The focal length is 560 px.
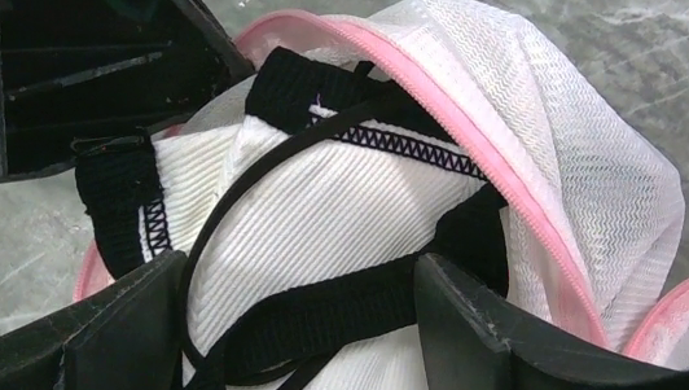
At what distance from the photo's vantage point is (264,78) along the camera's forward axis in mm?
138

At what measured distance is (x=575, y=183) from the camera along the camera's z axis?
0.14 metres

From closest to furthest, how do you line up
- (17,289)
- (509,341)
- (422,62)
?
(509,341), (422,62), (17,289)

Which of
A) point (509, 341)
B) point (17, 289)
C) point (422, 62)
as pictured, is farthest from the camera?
point (17, 289)

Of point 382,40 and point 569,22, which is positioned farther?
point 569,22

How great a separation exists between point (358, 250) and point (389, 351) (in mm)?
30

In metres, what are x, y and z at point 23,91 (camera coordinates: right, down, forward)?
(-0.069, -0.022, 0.117)

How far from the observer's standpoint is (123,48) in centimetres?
13.3

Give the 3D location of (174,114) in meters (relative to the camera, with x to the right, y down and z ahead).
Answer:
(-0.048, -0.023, 0.157)

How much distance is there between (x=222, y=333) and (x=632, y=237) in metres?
0.11

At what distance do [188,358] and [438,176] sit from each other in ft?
0.25

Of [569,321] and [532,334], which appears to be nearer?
[532,334]

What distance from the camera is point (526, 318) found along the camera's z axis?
0.10 m

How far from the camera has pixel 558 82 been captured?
5.57 inches

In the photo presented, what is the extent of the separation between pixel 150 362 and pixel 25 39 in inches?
2.85

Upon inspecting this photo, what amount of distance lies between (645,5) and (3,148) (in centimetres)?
22.7

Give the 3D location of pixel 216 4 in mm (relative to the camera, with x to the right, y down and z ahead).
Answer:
(-51, -76, 222)

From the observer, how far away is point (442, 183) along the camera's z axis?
0.481ft

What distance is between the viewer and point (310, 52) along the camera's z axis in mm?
146

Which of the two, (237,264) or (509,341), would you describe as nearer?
(509,341)

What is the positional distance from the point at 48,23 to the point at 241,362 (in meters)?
0.09

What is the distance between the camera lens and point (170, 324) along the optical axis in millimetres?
131

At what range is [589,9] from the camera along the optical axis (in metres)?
0.22
